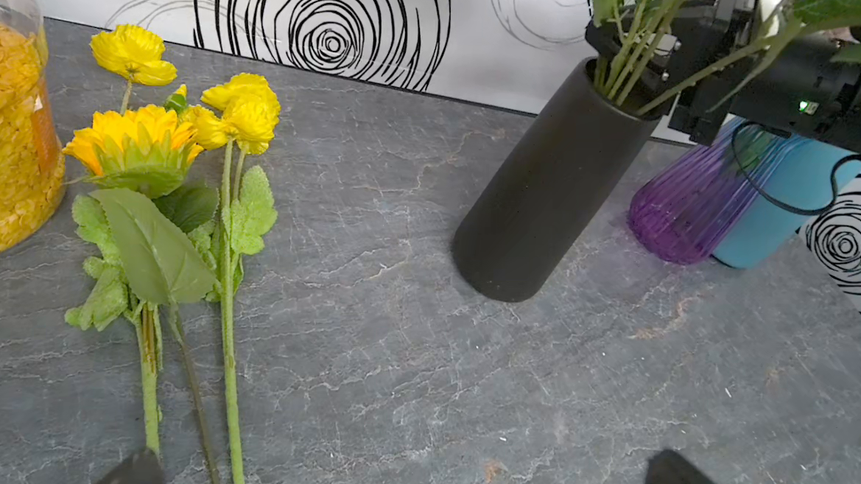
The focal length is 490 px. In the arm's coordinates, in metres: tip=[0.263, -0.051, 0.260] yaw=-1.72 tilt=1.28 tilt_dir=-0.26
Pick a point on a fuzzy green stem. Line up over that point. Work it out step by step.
Fuzzy green stem: pixel (227, 194)
Going straight down, the gripper lands: below the picture
Error right in the picture ≈ -0.076 m
Error up in the picture ≈ 0.252 m
Picture right, in the arm's axes = (cos(yaw), sin(yaw)) = (cos(-1.72), sin(-1.72)) = (-0.149, -0.989)
Picture up, in the arm's axes = (-sin(yaw), cos(yaw)) = (0.989, -0.149)
Move = error right · picture right + error up · picture up = -0.076 · (-0.149, -0.989) + 0.252 · (0.989, -0.149) = (0.261, 0.038) m
New position = tip + move = (0.263, -0.051) + (0.261, 0.038) = (0.524, -0.013) m
Distance to move = √(0.261² + 0.038²) = 0.264 m
Already lined up (within 0.02 m)? 0.264 ≥ 0.02, so no
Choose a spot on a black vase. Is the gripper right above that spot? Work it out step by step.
Black vase: pixel (560, 172)
Going straight down, the gripper lands: below the picture
Error right in the picture ≈ 0.159 m
Error up in the picture ≈ 0.235 m
Picture right, in the arm's axes = (cos(yaw), sin(yaw)) = (cos(-1.72), sin(-1.72)) = (-0.149, -0.989)
Picture up, in the arm's axes = (-sin(yaw), cos(yaw)) = (0.989, -0.149)
Move = error right · picture right + error up · picture up = 0.159 · (-0.149, -0.989) + 0.235 · (0.989, -0.149) = (0.209, -0.192) m
New position = tip + move = (0.263, -0.051) + (0.209, -0.192) = (0.472, -0.243) m
Distance to move = √(0.209² + (-0.192)²) = 0.284 m
Lined up (within 0.02 m)? 0.284 ≥ 0.02, so no
